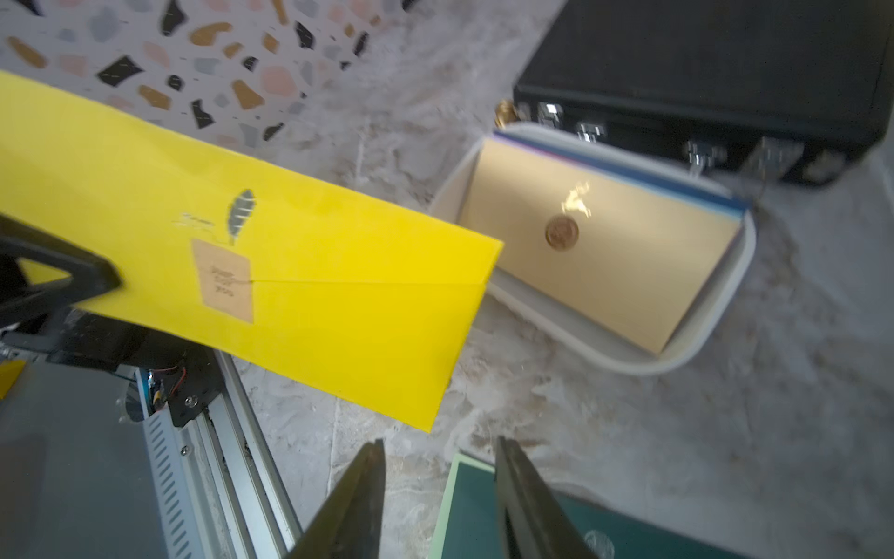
**Question:** Along the gripper's pointing direction, how far is the fingertip plane from the yellow envelope near column 265, row 262? Round it.
**Answer:** ~2in

**Question:** Move the jaws to point at the yellow envelope near column 265, row 262: how far each way? Round it.
**Answer:** left 3in / up 1in

